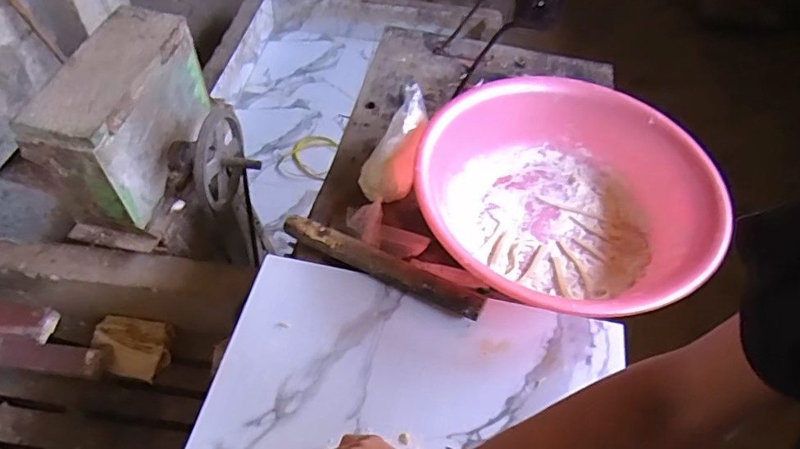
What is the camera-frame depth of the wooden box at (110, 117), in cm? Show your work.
Opposite edges: (188, 26), (53, 177)
Physical span parallel to the image plane ≈ 37.4 cm
Span in the image = √((188 - 53)² + (177 - 26)²) = 203 px
Focal length ≈ 520 px
Distance from the camera = focal length × physical span / span in the image = 520 × 37.4 / 203 = 95.8 cm
